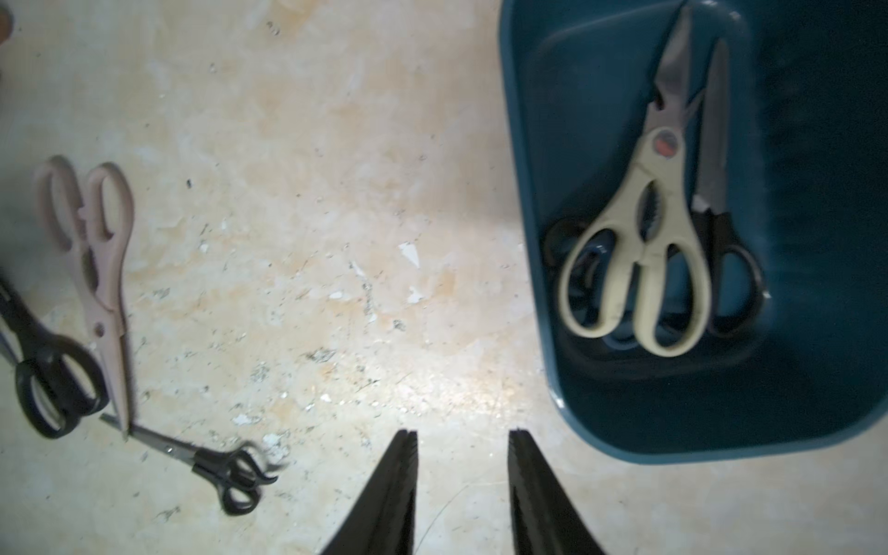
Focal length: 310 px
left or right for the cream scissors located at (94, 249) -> left
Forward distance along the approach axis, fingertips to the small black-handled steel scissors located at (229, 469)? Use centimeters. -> 9.2
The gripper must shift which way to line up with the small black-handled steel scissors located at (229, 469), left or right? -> left
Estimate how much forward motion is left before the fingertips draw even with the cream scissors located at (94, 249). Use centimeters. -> 15.9
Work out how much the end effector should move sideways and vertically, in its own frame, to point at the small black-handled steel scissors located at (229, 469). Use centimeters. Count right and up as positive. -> (-18.3, -15.6)
